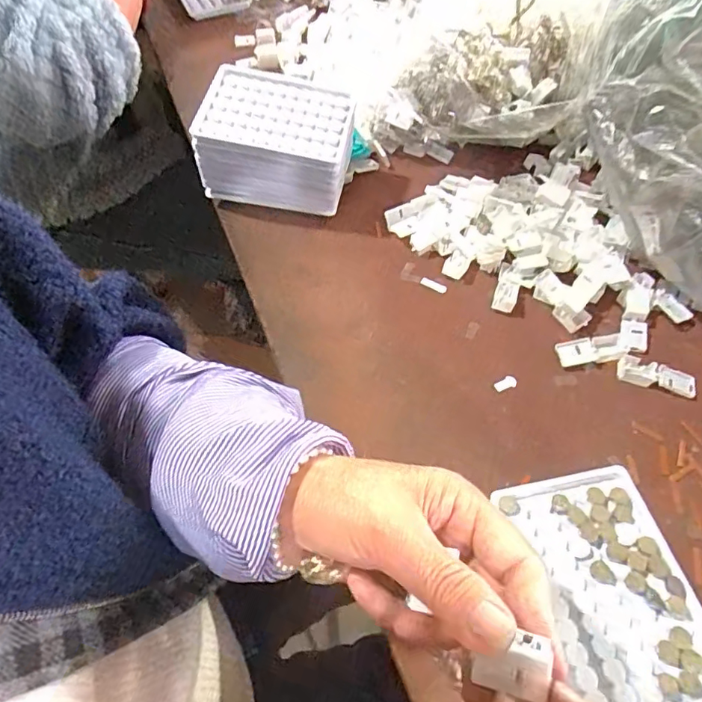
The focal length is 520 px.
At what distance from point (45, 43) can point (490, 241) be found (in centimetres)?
51.2

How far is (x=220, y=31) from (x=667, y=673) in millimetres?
836

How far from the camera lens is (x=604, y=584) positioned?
31.1 centimetres

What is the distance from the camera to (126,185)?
785mm

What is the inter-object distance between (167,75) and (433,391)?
2.088 feet

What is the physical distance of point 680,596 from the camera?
0.997ft

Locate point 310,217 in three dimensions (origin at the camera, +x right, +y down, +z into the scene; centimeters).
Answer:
(-4.0, -13.1, 51.3)

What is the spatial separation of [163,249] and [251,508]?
67.2 cm

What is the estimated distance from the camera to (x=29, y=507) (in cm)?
21.8

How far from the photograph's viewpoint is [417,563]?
212 millimetres

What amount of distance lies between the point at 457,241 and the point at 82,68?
46.4 centimetres

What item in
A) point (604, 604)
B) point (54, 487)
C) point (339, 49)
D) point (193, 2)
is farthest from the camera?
point (193, 2)

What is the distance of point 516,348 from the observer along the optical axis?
1.391 ft

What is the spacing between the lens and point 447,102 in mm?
512

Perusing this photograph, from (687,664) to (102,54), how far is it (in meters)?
0.754

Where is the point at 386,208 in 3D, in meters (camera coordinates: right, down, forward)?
(0.034, -0.139, 0.506)

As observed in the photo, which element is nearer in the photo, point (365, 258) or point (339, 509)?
point (339, 509)

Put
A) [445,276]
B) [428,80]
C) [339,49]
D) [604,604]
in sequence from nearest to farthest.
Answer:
[604,604]
[445,276]
[428,80]
[339,49]

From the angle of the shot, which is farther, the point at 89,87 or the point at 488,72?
the point at 89,87

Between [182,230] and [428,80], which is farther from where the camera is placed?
[182,230]

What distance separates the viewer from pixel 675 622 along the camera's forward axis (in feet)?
0.976

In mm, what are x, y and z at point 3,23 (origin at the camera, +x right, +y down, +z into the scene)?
(-353, -332, 525)

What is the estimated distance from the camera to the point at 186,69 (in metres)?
0.739
